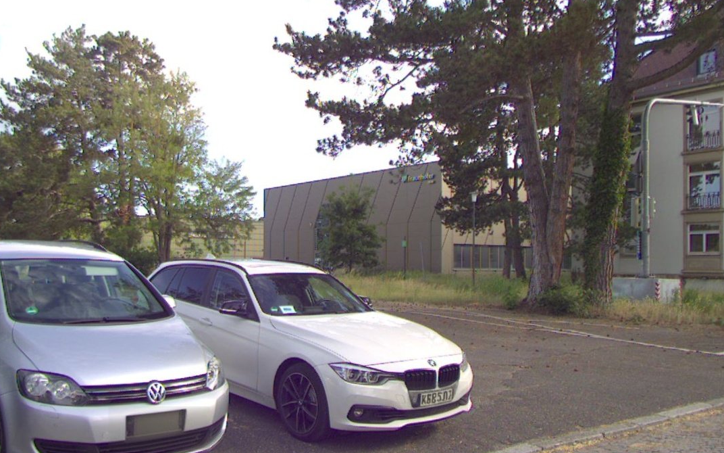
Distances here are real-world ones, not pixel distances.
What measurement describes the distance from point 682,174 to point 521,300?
3013 cm

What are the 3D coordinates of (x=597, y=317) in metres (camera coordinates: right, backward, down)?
(5.40, -16.65, 2.07)

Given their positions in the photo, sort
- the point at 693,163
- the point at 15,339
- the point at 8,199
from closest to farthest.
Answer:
the point at 15,339 < the point at 8,199 < the point at 693,163

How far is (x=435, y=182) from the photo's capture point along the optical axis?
59433 mm

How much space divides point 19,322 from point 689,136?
159 ft

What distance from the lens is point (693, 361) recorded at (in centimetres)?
1100

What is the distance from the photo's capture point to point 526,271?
19.9 metres

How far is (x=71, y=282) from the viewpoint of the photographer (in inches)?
238

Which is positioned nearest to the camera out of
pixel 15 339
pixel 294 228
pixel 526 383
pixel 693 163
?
pixel 15 339

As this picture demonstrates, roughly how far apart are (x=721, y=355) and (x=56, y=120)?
4341 cm

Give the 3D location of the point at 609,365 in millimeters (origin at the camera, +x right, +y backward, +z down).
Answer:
(3432, -10031, 1895)

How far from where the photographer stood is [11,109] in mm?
45600

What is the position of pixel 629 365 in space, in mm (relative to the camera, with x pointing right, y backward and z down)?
(3772, -10248, 1930)

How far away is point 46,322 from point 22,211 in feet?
137

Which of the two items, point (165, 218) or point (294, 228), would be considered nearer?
point (165, 218)

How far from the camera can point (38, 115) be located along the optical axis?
4394 centimetres

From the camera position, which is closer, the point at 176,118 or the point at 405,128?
the point at 405,128

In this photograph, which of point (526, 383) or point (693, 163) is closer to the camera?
point (526, 383)

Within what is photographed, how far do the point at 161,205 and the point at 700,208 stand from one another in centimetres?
3358

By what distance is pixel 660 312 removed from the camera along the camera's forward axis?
17208mm

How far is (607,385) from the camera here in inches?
341

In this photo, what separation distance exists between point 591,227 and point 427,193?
40583mm

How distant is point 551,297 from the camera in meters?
18.7
